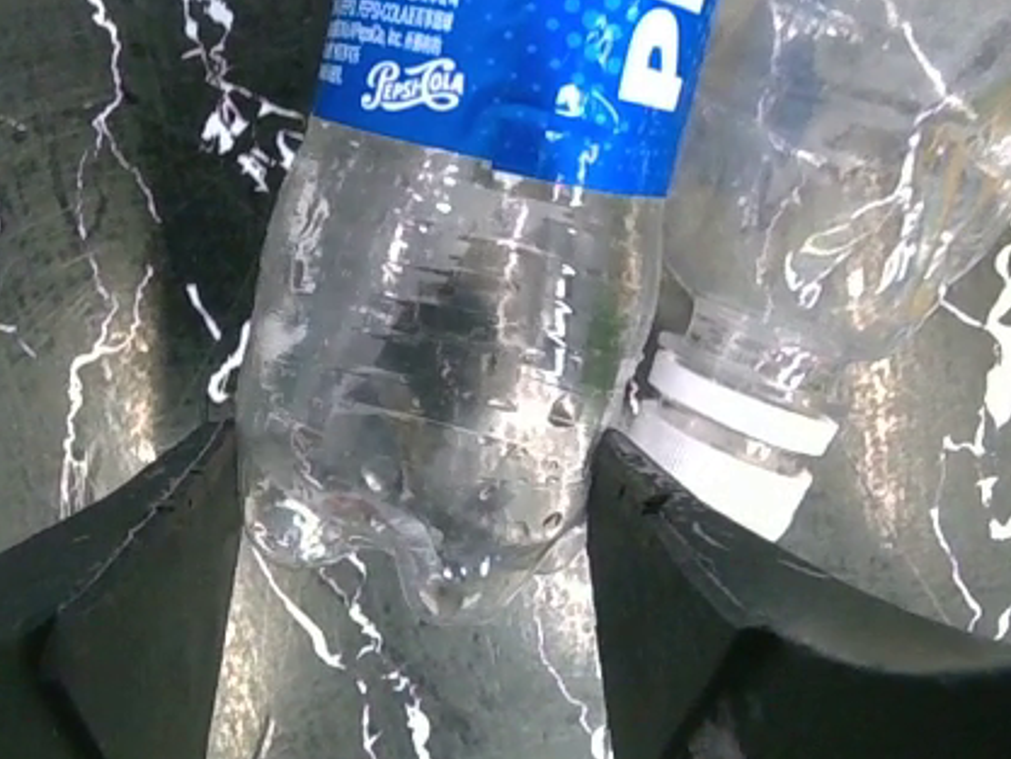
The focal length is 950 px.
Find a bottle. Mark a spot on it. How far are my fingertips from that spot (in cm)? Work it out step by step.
Where the fingertips would meet: at (410, 447), depth: about 14.9 cm
Bottle: at (459, 277), depth: about 11.7 cm
Ahead = object depth - fingertip depth = 11.7 - 14.9 = -3.2 cm
Right of the fingertips: about 0.6 cm
Down from the fingertips: about -2.5 cm
Distance = sqrt(ahead^2 + right^2 + down^2) = sqrt((-3.2)^2 + 0.6^2 + (-2.5)^2) = 4.1 cm
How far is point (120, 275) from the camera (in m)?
0.174
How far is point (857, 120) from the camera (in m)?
0.129
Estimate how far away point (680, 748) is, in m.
0.068
